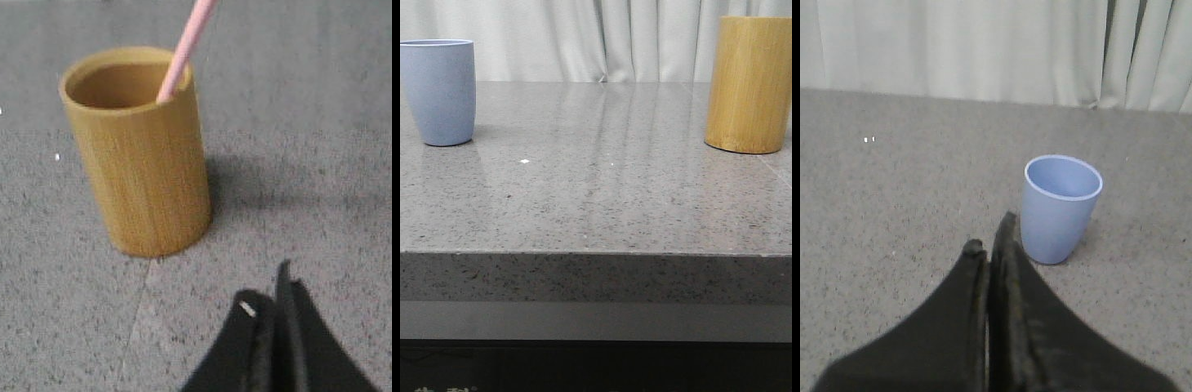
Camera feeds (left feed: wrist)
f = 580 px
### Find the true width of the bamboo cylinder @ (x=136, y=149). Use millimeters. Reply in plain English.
The span of the bamboo cylinder @ (x=136, y=149) from edge to edge is 78 mm.

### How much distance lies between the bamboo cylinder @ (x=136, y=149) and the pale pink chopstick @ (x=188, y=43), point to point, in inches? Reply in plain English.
The segment joining the bamboo cylinder @ (x=136, y=149) and the pale pink chopstick @ (x=188, y=43) has a length of 3.1 in.

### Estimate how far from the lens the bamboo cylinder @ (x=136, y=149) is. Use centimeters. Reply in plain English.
The bamboo cylinder @ (x=136, y=149) has a depth from the camera of 35.2 cm.

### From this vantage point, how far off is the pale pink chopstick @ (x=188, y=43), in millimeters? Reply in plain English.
In this image, the depth of the pale pink chopstick @ (x=188, y=43) is roughly 309 mm.

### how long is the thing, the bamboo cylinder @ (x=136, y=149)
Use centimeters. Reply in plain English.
The object referred to as the bamboo cylinder @ (x=136, y=149) is roughly 14.5 cm long.

